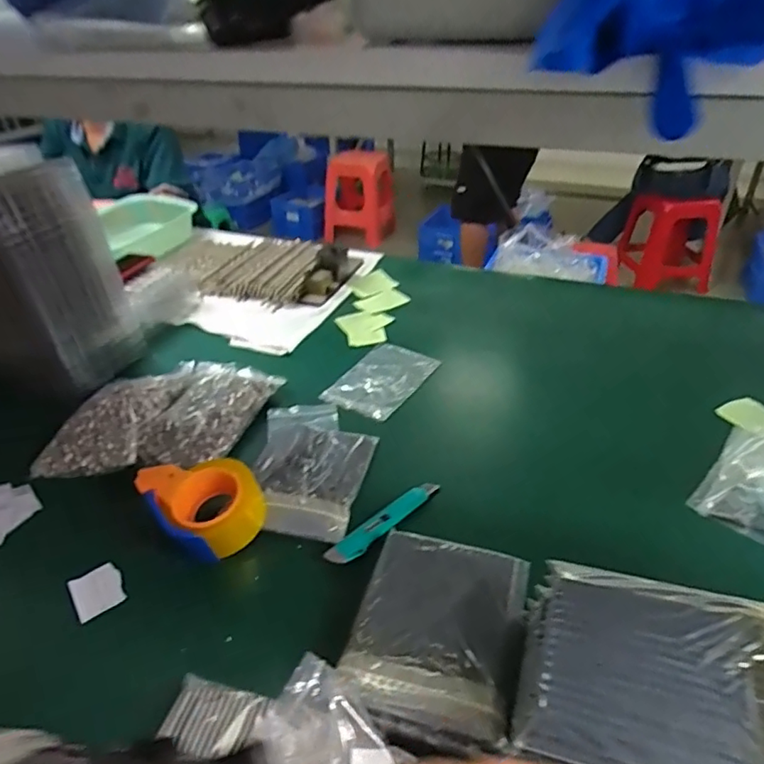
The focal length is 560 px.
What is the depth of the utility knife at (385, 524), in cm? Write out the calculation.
Opposite edges: (333, 563), (432, 484)
Actual span across the view: about 14.7 cm
Span in the image = sqrt((432 - 333)^2 + (563 - 484)^2) = 127 px
Distance = focal length * actual span / span in the image = 560 * 14.7 / 127 = 64.8 cm
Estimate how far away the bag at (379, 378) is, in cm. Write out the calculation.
Opposite edges: (319, 398), (440, 362)
Actual span across the view: about 20.1 cm
Span in the image = sqrt((440 - 319)^2 + (398 - 362)^2) = 126 px
Distance = focal length * actual span / span in the image = 560 * 20.1 / 126 = 89.3 cm
